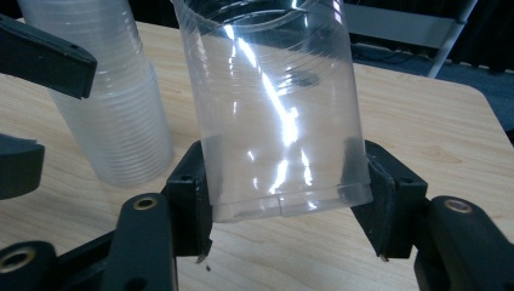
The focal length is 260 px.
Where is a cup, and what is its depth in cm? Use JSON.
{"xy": [273, 109], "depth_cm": 7.6}
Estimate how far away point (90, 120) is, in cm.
17.8
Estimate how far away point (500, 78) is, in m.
1.737
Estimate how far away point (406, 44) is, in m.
1.833
